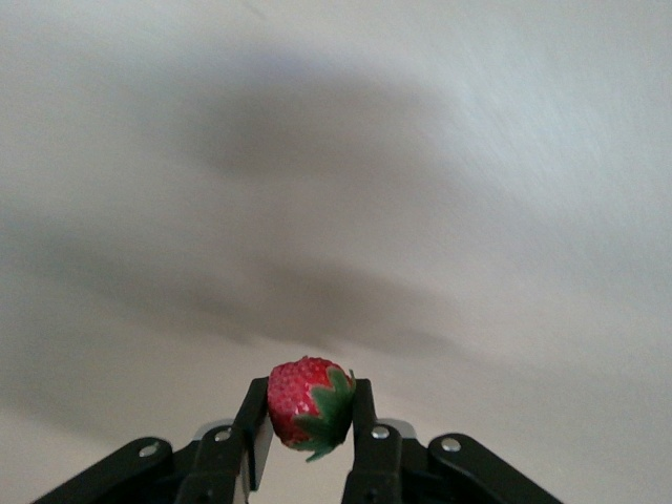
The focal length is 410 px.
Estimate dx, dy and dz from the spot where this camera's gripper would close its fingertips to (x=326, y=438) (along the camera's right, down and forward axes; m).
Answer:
(0.007, -0.002, -0.037)

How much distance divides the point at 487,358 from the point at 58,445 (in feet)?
0.844

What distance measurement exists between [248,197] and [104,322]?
108mm

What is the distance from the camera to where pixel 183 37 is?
16.3cm

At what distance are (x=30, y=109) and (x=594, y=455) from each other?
0.315 meters

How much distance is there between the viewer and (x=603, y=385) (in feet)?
0.621

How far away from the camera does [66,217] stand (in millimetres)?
196

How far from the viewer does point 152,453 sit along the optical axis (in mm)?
108

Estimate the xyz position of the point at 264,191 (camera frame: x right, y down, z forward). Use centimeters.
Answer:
(-3.3, -2.7, 18.0)

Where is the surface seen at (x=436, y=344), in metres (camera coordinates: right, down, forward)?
(0.046, 0.043, 0.193)

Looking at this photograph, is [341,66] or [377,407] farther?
[377,407]

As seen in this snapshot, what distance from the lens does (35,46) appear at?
0.172 metres

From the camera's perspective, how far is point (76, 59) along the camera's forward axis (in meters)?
0.171

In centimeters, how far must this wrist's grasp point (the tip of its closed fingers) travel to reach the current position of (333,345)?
4.0

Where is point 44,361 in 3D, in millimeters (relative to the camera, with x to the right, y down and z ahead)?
(-165, 61, 226)

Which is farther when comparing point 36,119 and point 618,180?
point 36,119

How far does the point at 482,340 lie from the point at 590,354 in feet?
0.161

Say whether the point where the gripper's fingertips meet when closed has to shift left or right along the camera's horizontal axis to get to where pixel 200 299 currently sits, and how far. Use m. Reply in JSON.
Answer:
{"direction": "left", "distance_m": 0.058}

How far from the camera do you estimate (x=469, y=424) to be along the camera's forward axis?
0.205 m

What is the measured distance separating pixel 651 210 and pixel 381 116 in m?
0.115

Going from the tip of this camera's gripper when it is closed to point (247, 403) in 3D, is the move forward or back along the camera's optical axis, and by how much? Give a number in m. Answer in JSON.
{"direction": "back", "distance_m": 0.023}

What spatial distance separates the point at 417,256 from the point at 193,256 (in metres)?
0.105

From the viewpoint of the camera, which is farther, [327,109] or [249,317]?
[249,317]

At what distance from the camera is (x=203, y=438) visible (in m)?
0.118

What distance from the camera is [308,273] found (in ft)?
0.621
